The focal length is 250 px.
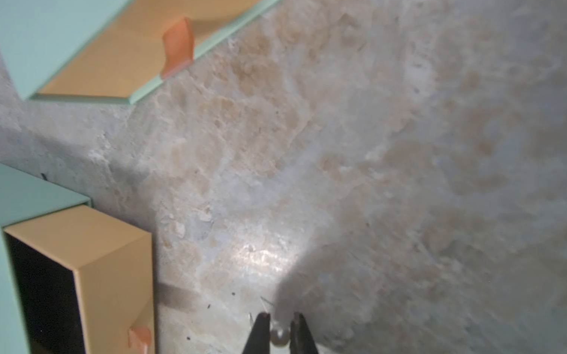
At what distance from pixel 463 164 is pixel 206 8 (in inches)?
3.14

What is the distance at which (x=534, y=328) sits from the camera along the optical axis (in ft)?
0.224

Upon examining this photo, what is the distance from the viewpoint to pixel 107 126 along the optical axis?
0.380ft

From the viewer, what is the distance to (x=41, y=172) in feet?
0.473

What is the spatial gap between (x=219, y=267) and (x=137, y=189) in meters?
0.052

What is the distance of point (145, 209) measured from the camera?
117 millimetres

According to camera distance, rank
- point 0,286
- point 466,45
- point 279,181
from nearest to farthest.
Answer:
point 466,45
point 279,181
point 0,286

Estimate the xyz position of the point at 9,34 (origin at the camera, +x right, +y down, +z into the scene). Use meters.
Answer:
(-0.076, -0.037, 0.071)

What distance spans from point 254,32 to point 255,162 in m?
0.039

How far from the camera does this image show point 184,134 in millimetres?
100

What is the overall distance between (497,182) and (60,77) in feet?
0.400

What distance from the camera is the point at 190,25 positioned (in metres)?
0.074

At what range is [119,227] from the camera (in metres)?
0.113

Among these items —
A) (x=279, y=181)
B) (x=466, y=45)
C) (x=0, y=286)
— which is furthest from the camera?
(x=0, y=286)

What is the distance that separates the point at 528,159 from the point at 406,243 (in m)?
0.036

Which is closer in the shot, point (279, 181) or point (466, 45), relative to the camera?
point (466, 45)

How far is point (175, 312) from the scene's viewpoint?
123 millimetres

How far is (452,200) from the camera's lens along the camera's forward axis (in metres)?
0.070

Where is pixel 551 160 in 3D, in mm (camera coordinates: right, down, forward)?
(64, -4, 61)

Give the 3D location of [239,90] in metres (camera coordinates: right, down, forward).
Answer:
(-0.015, -0.028, 0.088)

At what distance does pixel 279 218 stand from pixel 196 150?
4.1 centimetres

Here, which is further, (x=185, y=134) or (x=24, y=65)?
(x=185, y=134)

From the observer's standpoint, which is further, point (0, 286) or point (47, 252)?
point (0, 286)
